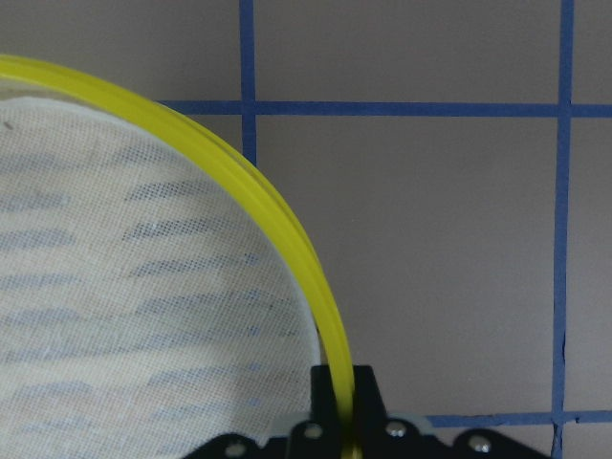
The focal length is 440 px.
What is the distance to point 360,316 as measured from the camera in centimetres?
33.3

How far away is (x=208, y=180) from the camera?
0.153m

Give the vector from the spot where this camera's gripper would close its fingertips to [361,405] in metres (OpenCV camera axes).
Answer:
(0.004, -0.008, -0.030)

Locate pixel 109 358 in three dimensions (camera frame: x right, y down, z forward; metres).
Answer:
(-0.079, 0.052, 0.173)

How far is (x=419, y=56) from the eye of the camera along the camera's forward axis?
0.322 m

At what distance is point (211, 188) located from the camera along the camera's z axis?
0.505 ft

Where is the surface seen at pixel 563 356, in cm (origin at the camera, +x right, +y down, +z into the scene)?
(19.7, 10.1, 34.4)

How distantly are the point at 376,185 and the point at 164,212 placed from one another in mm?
197

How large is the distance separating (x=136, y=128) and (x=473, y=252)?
0.870ft

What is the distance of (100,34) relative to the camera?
311mm

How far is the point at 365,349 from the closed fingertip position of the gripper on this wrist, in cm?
18.1

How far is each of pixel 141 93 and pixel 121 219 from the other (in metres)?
0.187

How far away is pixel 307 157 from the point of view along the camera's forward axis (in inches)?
12.72

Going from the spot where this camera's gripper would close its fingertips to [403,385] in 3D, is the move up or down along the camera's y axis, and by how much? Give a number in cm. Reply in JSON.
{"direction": "down", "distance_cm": 6.2}

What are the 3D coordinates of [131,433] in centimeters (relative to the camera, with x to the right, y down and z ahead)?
(-7.1, 8.2, 17.3)

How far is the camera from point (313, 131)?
32.2 cm

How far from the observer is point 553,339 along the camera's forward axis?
34.3 centimetres

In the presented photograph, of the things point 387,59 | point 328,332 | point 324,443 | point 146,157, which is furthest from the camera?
point 387,59

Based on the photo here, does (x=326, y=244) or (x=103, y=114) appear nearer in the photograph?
(x=103, y=114)

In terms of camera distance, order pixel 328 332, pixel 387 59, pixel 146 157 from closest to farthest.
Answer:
pixel 328 332, pixel 146 157, pixel 387 59

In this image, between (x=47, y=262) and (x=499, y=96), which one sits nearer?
(x=47, y=262)

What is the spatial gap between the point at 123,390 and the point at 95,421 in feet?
0.055

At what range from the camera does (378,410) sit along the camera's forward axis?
0.125 meters

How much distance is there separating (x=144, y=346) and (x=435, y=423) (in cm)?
25.7

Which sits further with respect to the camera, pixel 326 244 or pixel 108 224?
pixel 326 244

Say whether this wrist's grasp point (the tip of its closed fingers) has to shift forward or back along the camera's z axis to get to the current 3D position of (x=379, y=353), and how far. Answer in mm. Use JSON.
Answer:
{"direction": "forward", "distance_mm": 176}

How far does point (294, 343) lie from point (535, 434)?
0.287m
